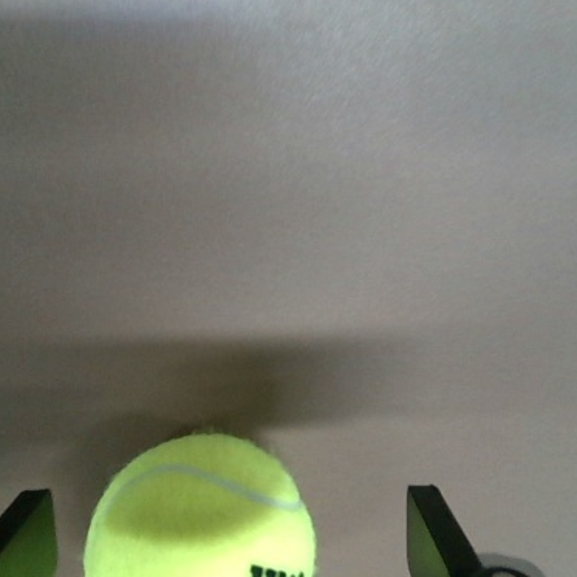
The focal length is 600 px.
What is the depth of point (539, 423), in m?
0.224
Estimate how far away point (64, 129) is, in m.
0.161
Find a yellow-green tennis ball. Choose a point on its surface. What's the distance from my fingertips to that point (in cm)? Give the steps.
Where the fingertips would meet: at (231, 500), depth ≈ 16.4 cm
Yellow-green tennis ball: at (200, 546), depth ≈ 15.3 cm
Forward = object depth − fingertip depth = 15.3 − 16.4 = -1.1 cm
Right of the fingertips ≈ -0.7 cm
Down from the fingertips ≈ 0.8 cm
Straight-line distance = √(forward² + right² + down²) = √((-1.1)² + (-0.7)² + 0.8²) = 1.5 cm
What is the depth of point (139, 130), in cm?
16.5
